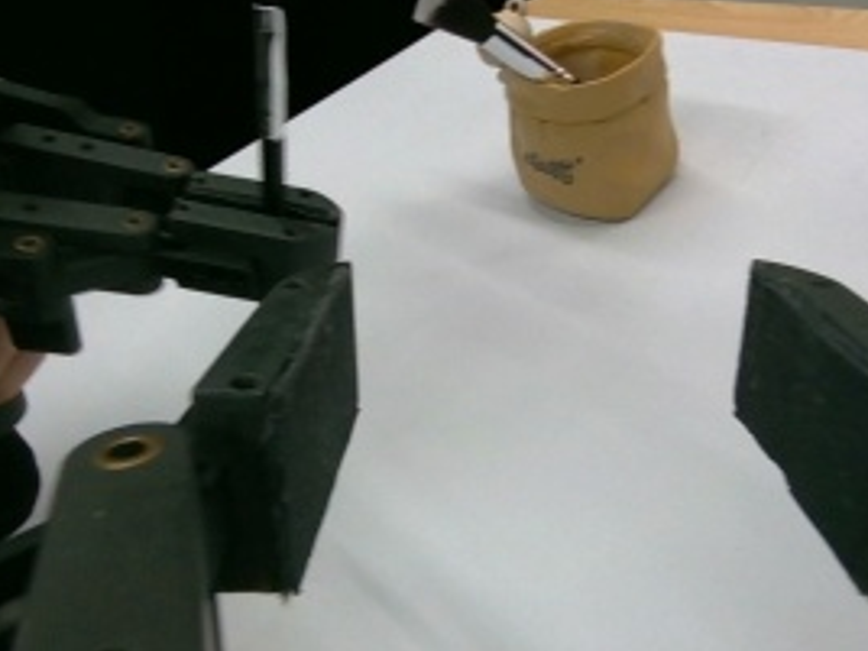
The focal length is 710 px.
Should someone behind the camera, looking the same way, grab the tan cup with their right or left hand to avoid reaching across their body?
Right.
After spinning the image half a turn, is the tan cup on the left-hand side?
Yes.
